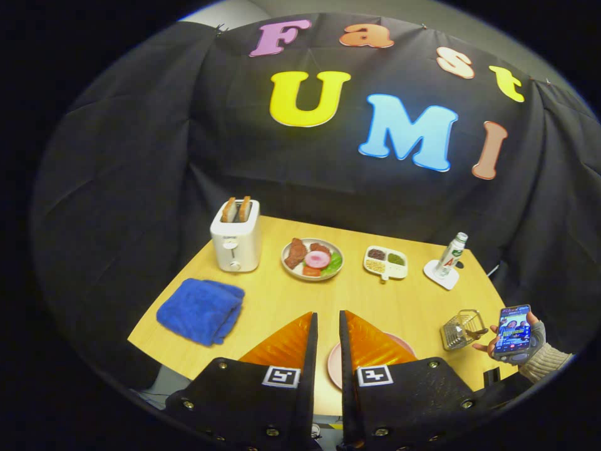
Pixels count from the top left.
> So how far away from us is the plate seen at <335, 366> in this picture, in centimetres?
31.1 centimetres
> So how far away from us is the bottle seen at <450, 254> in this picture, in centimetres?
55.7 centimetres
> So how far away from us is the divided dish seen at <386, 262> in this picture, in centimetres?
66.9 centimetres
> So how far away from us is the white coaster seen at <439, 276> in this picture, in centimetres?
60.3 centimetres
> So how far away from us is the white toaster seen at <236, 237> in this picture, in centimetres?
49.7 centimetres
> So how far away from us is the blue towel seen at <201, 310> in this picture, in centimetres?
38.7 centimetres
